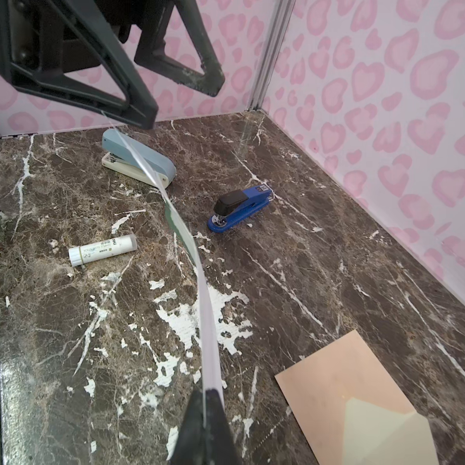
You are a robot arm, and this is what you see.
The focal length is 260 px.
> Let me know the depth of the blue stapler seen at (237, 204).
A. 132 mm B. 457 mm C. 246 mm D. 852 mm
B
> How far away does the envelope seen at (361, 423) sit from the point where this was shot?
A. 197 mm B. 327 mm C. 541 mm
B
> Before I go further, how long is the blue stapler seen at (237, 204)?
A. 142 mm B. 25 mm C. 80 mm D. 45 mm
A
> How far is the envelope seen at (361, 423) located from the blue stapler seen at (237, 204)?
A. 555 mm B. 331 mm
B
